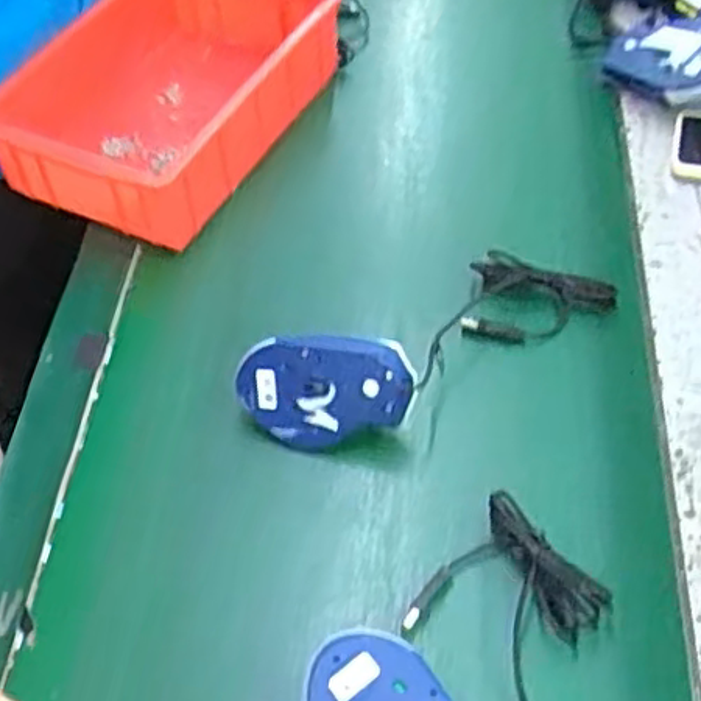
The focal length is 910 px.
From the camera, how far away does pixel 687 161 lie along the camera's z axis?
2.481 feet

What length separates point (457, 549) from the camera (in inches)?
22.23

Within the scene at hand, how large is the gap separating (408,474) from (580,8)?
586mm

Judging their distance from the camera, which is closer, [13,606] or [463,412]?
[13,606]

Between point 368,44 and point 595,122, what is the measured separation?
0.23 m

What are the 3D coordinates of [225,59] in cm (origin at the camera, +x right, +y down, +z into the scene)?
(-13.1, -30.1, 95.2)

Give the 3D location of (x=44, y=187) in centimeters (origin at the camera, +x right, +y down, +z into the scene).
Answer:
(-25.4, -13.5, 74.7)

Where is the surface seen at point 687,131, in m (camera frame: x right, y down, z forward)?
(0.277, -0.180, 0.776)

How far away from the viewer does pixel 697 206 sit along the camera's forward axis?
74.0 centimetres

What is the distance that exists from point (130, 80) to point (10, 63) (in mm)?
281

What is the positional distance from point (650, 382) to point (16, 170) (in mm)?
527

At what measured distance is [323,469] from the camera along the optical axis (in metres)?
0.62

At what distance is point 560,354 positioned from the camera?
0.66 metres

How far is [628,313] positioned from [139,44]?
600mm

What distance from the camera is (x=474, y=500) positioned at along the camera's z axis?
589 mm

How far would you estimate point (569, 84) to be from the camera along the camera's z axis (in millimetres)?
868

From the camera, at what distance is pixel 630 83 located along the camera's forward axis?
32.08 inches

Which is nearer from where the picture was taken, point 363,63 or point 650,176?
point 650,176

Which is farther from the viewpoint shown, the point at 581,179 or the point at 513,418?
the point at 581,179

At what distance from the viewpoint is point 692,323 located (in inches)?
26.25

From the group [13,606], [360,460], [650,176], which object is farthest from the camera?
[650,176]

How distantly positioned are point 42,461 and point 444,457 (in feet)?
0.94

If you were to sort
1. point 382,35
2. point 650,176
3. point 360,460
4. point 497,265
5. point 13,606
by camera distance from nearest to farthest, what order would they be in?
point 13,606 < point 360,460 < point 497,265 < point 650,176 < point 382,35
